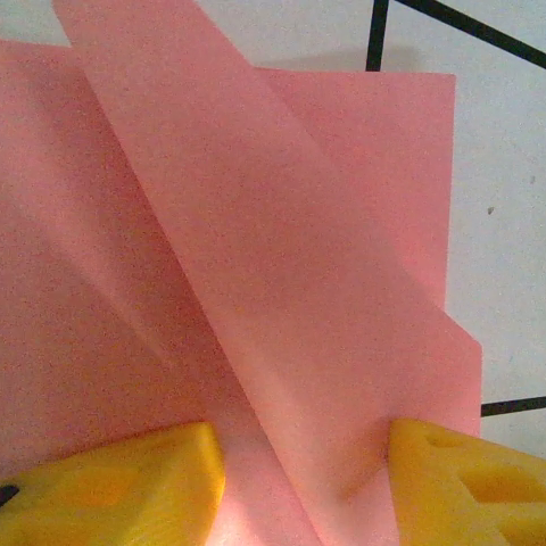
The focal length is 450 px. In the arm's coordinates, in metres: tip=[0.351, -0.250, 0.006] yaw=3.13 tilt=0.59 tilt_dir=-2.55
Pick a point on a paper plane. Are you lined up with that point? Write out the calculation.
Paper plane: pixel (269, 251)
Where the gripper would land: (293, 438)
Gap right in the picture ≈ -0.004 m
Gap up in the picture ≈ 0.039 m
Picture right, in the arm's axes = (cos(yaw), sin(yaw)) = (cos(3.13), sin(3.13)) = (-1.000, 0.012)
Picture up, in the arm's axes = (-sin(yaw), cos(yaw)) = (-0.012, -1.000)
Move = gap right × picture right + gap up × picture up = -0.004 × (-1.000, 0.012) + 0.039 × (-0.012, -1.000) = (0.004, -0.039) m
Target = tip + move = (0.351, -0.250) + (0.004, -0.039) = (0.355, -0.289) m
Length of the move = √(0.004² + (-0.039)²) = 0.039 m
Lined up (within 0.02 m)? 0.039 ≥ 0.02, so no
